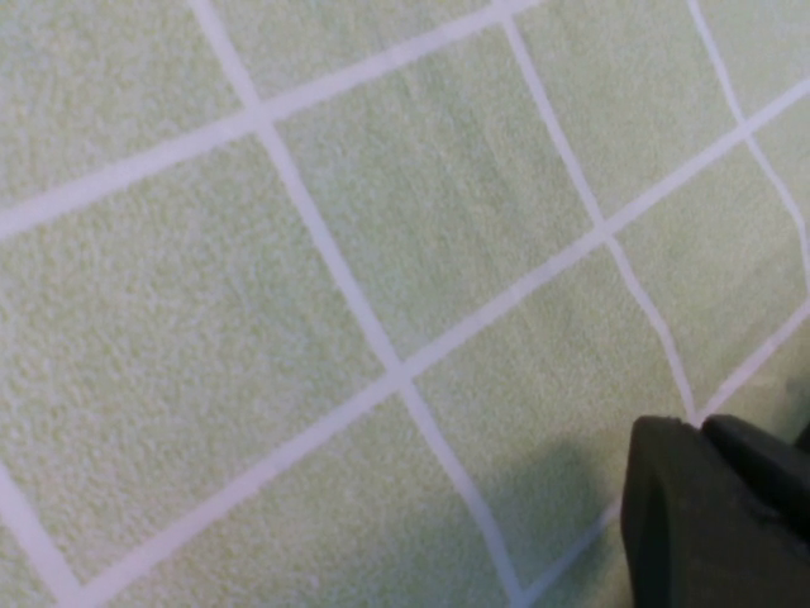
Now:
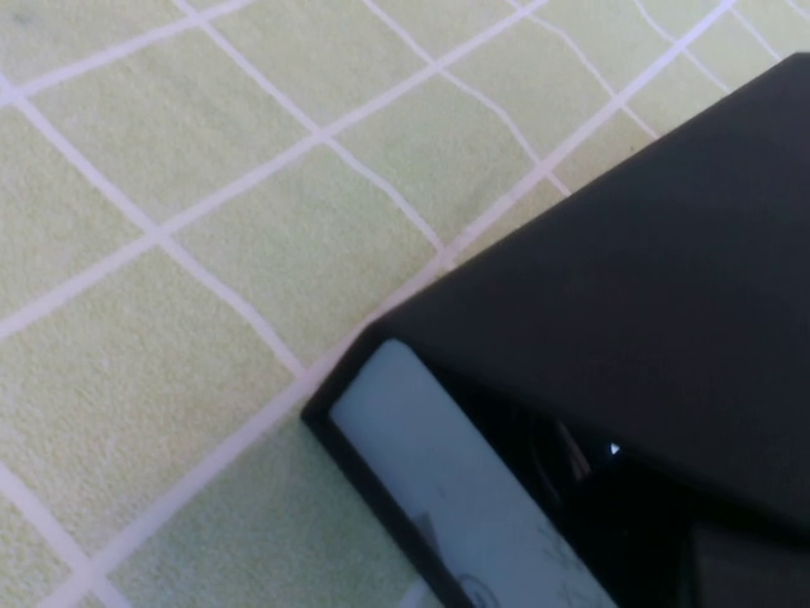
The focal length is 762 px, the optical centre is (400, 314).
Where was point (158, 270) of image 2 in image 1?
[392, 432]
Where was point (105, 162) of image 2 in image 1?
[356, 250]
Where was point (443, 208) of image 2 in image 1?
[707, 356]
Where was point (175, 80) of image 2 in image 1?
[457, 116]
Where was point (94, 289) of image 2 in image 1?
[316, 458]
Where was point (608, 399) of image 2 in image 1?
out of view
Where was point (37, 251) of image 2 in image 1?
[257, 391]
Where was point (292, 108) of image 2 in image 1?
[581, 180]
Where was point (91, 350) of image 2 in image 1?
[301, 555]
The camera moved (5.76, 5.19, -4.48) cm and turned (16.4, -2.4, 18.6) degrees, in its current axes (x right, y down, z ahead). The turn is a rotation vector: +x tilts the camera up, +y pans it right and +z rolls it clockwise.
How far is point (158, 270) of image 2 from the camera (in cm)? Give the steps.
Match in image 1: (392, 432)
Lens distortion: small
Corrected for the turn = (392, 432) rotated by (-16.4, 2.4, -18.6) degrees = (503, 659)
Disparity in y = 659 - 270 = 389 px
Pixels from centre = 659 - 314 = 345 px
Depth = (focal length * move down - pixels from centre * move ahead) / disparity = (762 * 5.19 - 345 * (-4.48)) / 389 = (3954.78 - (-1545.6)) / 389 = 5500.38 / 389 = 14.1 cm
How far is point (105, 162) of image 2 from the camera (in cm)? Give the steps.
Match in image 1: (356, 250)
Lens distortion: small
Corrected for the turn = (356, 250) rotated by (-16.4, 2.4, -18.6) degrees = (404, 479)
Disparity in y = 479 - 162 = 317 px
Pixels from centre = 479 - 314 = 165 px
Depth = (focal length * move down - pixels from centre * move ahead) / disparity = (762 * 5.19 - 165 * (-4.48)) / 317 = (3954.78 - (-739.2)) / 317 = 4693.98 / 317 = 14.8 cm
